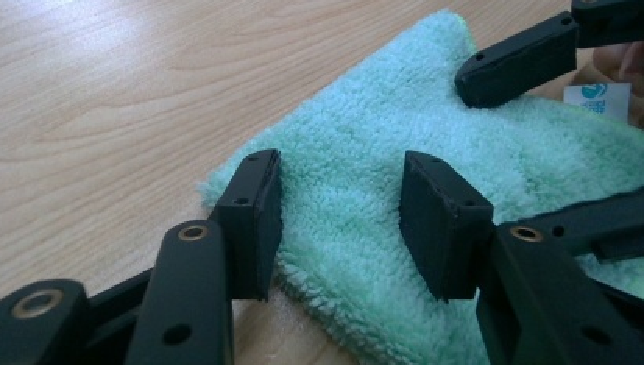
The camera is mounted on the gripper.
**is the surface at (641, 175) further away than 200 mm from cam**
No

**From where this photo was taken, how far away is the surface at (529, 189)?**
The camera is 107 mm from the surface at (529, 189).

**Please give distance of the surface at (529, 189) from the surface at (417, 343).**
Close to 62 mm.

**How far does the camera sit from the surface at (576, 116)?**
I'd estimate 128 mm.

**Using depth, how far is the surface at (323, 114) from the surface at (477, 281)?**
They're about 65 mm apart.

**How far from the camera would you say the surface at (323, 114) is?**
It's roughly 108 mm from the lens.

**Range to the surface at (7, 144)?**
It's about 111 mm away.

